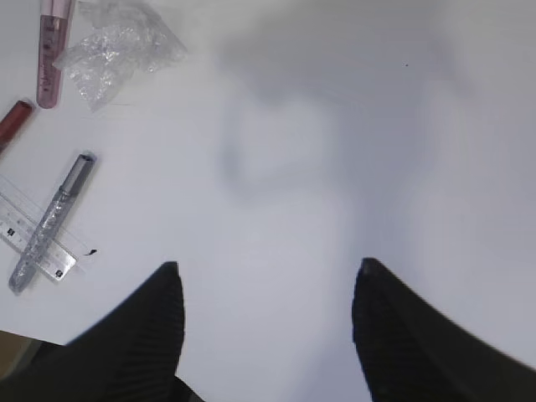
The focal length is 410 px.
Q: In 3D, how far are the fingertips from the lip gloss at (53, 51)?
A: 28.5 centimeters, roughly.
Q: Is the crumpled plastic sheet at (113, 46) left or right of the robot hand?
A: Should be left.
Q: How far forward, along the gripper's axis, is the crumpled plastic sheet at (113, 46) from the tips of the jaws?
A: 23.4 centimeters more.
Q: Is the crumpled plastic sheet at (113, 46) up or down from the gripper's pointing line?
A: Shift up.
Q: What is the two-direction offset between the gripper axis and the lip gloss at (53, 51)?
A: It's 15.7 centimeters to the left and 3.5 centimeters up in the gripper's frame.
